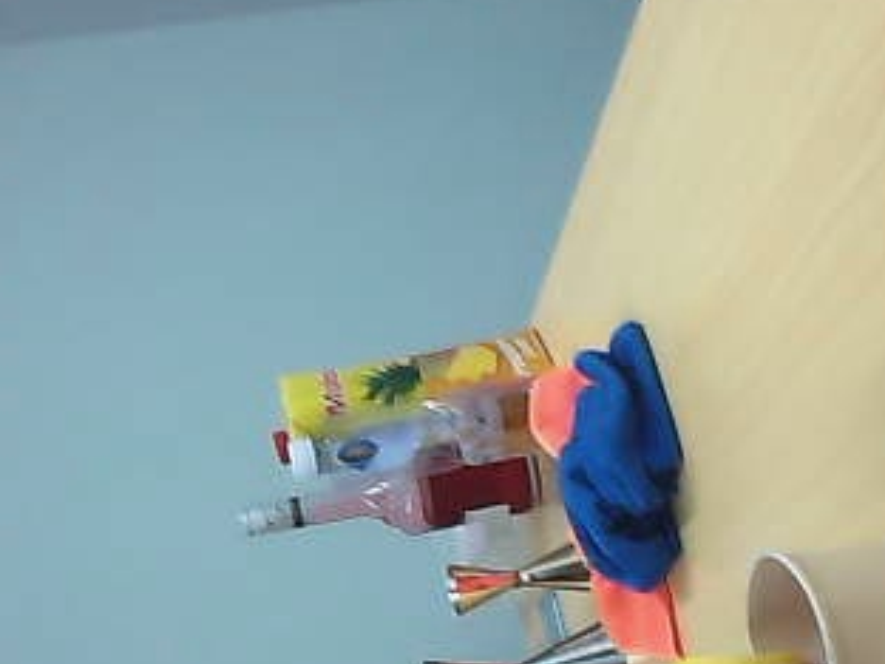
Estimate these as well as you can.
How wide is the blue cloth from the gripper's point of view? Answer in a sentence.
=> The blue cloth measures 3.2 inches across.
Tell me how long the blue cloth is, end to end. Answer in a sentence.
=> The longest measurement of the blue cloth is around 6.8 inches.
